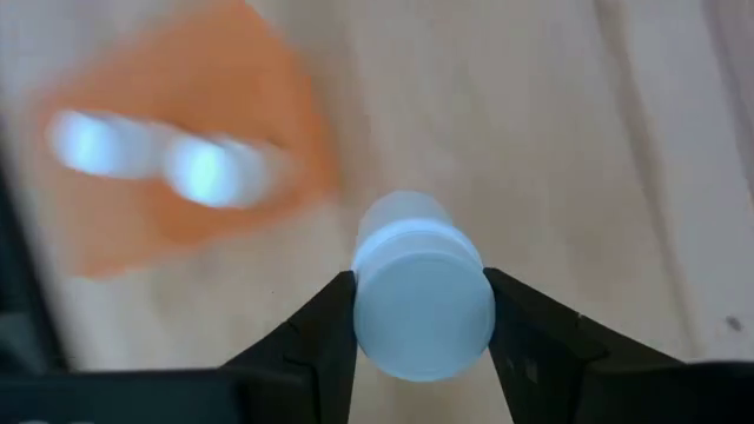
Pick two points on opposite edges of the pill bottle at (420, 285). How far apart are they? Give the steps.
Actual size ≈ 3.2 cm
Edges: (356, 288), (489, 283)
Size in pixels = √((489 − 356)² + (288 − 283)²) = 133 px
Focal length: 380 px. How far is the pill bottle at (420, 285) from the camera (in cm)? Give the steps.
Depth = focal length × actual size ÷ size in pixels = 380 × 3.2 ÷ 133 = 9.1 cm
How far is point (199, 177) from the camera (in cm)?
20.1
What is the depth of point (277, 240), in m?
0.272
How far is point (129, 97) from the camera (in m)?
0.292
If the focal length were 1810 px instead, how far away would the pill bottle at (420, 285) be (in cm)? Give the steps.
Depth = focal length × actual size ÷ size in pixels = 1810 × 3.2 ÷ 133 = 43.5 cm
